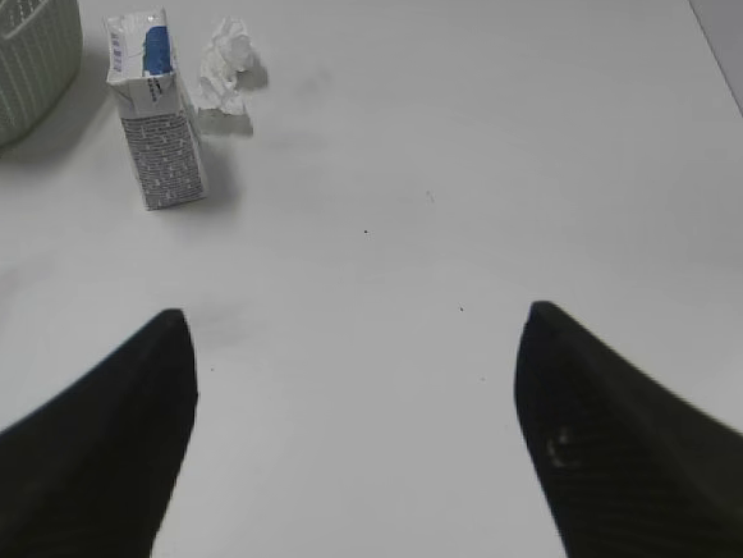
Input: sideways offset the basket at column 5, row 47 vs gripper
I need it in inches.
Output: 7.8 inches to the left.
Input: If the gripper moves 7 inches in the direction it points, is it still short of the basket at column 5, row 47, or not?
Output: Yes.
